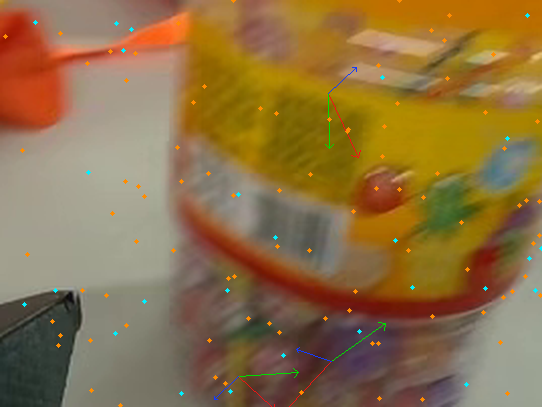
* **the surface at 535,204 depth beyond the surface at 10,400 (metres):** 0.16
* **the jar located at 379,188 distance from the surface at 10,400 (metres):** 0.16
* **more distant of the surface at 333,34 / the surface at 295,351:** surface at 295,351
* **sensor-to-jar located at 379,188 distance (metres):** 0.22
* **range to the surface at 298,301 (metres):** 0.25
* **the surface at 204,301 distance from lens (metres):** 0.27
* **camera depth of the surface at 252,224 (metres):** 0.24
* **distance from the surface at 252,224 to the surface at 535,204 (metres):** 0.09
